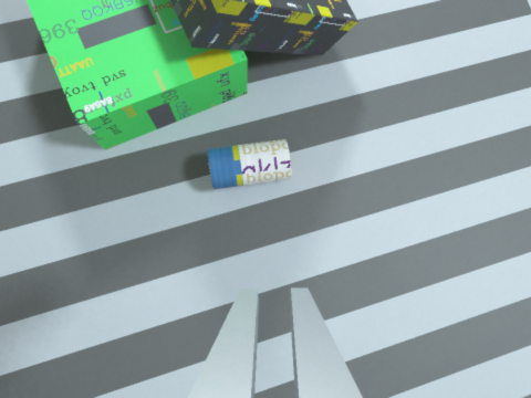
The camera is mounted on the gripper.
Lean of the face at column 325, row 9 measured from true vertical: 53°
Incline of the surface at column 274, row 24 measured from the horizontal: 90°
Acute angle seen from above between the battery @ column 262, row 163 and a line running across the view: 9°
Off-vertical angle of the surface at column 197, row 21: 37°
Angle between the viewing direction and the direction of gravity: 11°
